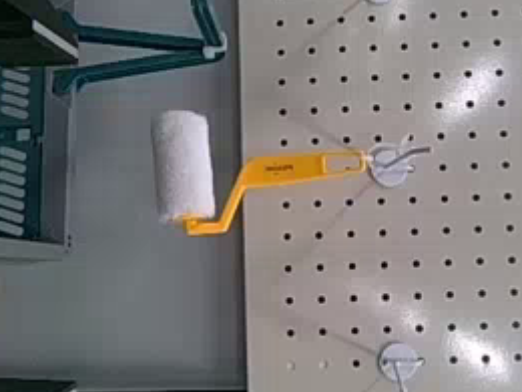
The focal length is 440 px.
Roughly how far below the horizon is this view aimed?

81°.

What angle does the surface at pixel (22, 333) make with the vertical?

90°.

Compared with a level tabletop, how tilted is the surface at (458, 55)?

1°.

